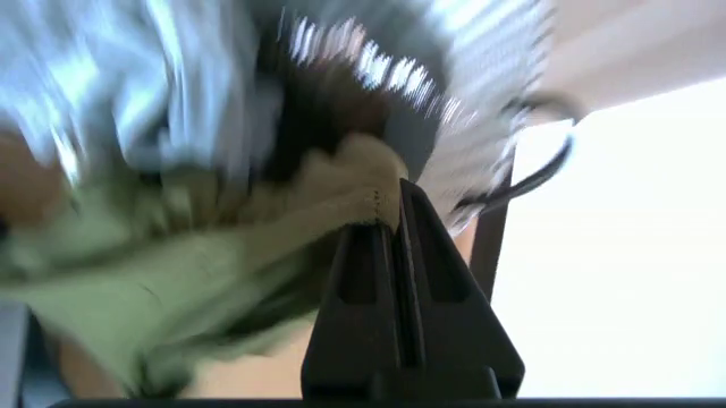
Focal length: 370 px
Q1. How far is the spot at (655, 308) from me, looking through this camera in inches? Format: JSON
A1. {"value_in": 24.2}

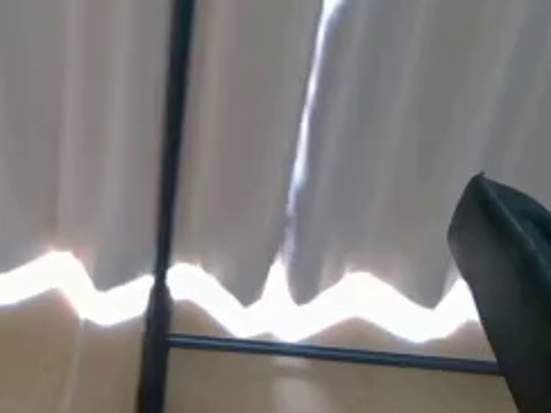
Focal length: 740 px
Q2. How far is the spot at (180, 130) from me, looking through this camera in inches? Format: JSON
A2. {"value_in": 29.7}

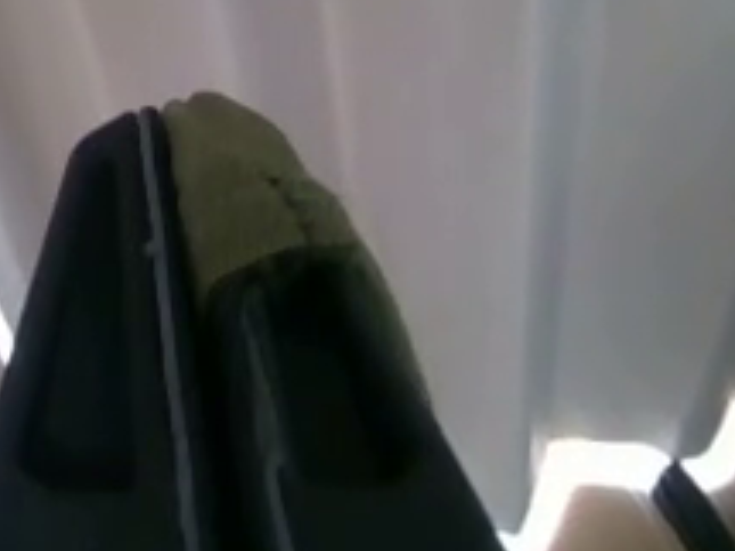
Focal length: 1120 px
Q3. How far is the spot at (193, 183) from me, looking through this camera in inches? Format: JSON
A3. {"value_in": 4.3}

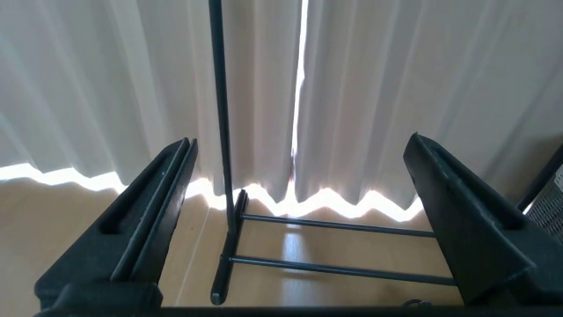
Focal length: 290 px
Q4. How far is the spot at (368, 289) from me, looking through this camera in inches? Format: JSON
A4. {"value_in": 31.9}

